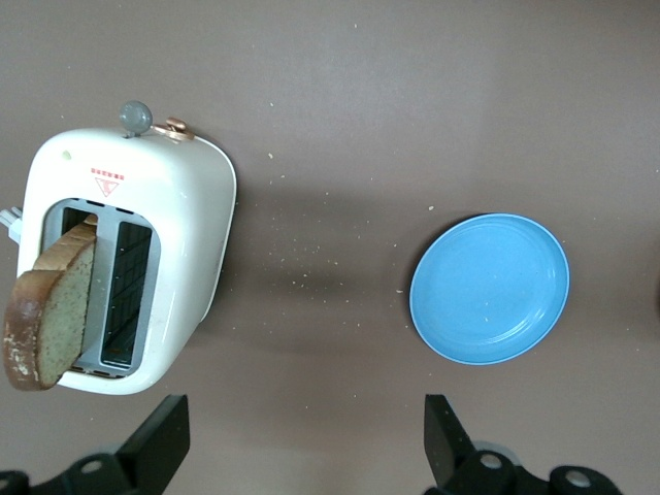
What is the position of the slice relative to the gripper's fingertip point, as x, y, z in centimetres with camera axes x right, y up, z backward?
(-17.5, 2.5, -9.2)
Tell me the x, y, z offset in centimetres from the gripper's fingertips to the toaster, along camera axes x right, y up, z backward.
(-12.1, 11.2, -13.2)
